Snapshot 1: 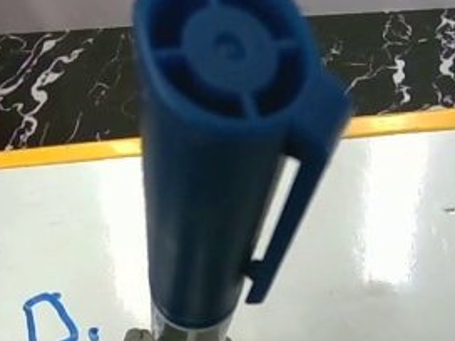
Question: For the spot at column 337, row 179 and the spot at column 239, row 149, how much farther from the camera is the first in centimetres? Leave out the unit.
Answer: 13.4

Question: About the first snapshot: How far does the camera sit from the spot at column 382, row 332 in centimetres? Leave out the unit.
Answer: 17.2

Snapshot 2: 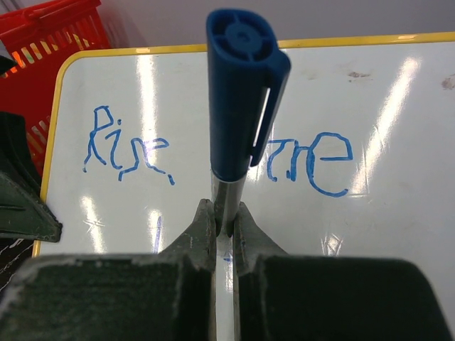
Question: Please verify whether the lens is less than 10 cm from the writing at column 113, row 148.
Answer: no

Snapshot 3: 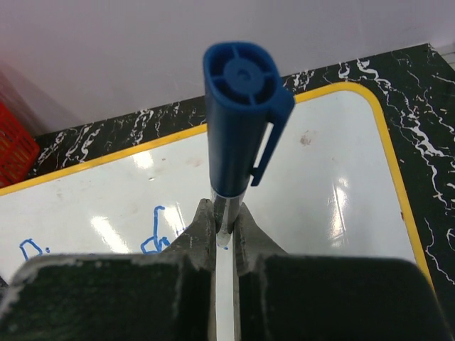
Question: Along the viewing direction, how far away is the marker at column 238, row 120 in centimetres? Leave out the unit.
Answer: 4.9

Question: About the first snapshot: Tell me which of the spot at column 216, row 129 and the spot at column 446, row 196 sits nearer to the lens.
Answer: spot at column 216, row 129

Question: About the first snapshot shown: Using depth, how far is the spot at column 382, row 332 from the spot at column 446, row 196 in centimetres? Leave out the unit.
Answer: 4.0

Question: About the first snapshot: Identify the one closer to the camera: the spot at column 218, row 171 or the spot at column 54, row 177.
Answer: spot at column 218, row 171

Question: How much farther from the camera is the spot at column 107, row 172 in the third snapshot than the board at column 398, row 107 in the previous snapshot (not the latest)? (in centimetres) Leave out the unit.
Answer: 5.3

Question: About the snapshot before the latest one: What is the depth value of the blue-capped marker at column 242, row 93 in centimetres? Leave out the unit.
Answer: 4.8

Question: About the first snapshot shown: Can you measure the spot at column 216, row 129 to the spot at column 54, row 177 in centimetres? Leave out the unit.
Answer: 17.1

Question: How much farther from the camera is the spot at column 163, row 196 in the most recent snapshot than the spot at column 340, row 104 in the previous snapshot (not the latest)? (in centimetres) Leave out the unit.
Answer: 3.7

